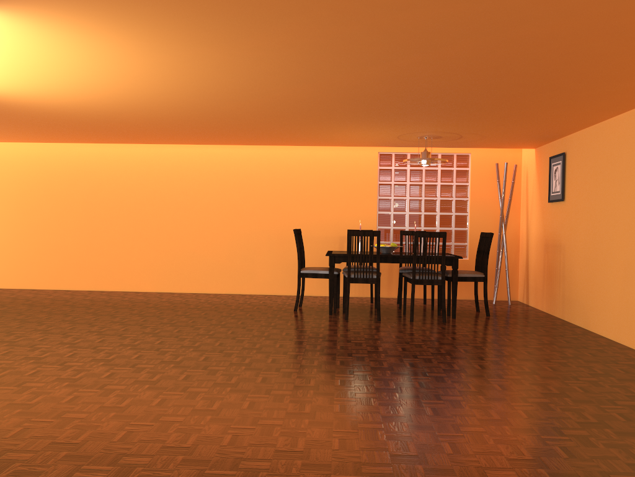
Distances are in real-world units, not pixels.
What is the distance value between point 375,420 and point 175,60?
6.96 ft

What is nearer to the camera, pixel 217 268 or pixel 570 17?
pixel 570 17

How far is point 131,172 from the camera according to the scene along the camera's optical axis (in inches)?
260

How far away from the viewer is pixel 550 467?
6.30ft

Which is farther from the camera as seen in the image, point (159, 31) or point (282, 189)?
point (282, 189)

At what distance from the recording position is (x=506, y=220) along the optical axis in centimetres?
618

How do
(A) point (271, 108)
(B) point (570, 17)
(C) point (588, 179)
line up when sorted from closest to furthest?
1. (B) point (570, 17)
2. (A) point (271, 108)
3. (C) point (588, 179)

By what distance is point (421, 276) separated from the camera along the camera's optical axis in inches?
193

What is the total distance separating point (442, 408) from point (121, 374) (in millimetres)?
1718

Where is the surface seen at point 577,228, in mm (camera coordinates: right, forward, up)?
(2303, 4881, 91)

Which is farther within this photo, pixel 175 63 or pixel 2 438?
pixel 175 63

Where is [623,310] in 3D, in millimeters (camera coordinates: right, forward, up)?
(2257, 4056, -528)

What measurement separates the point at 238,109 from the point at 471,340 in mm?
2487

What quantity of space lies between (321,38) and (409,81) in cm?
91

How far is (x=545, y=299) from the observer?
560 centimetres

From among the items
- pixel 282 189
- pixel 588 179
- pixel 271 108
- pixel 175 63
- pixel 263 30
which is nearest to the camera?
pixel 263 30

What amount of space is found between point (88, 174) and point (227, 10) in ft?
16.3

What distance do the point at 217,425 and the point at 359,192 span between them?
4517 millimetres

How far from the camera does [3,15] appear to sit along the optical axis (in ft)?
7.80

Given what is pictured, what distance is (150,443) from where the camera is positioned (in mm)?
2067

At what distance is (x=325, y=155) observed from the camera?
21.4 feet

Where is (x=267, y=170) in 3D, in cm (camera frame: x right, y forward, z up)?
(-59, 654, 81)

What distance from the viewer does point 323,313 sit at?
525 cm
